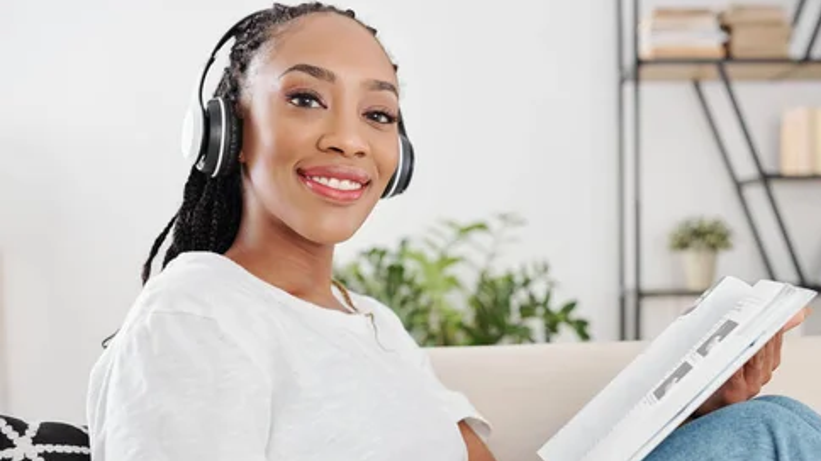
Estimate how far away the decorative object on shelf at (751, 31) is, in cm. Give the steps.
Opposite edges: (722, 25), (791, 25)
Physical span ≈ 22.2 cm
Span in the image = 791 - 722 = 69 px
Focal length ≈ 1000 px
Distance from the camera = focal length * physical span / span in the image = 1000 * 22.2 / 69 = 321.7 cm
